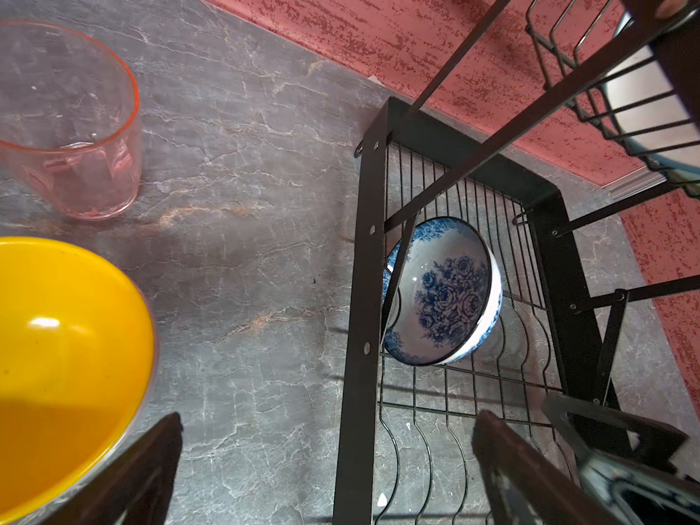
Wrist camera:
proximity winner the spot at pixel (x=304, y=20) vs the yellow bowl @ (x=25, y=363): yellow bowl @ (x=25, y=363)
the spot at pixel (x=6, y=40) depth estimate (cm): 14.7
nearest to cam (the spot at pixel (x=436, y=425)|the spot at pixel (x=656, y=150)): spot at pixel (x=656, y=150)
the spot at pixel (x=679, y=345) depth beyond the spot at pixel (x=195, y=295) (cm): 38.1
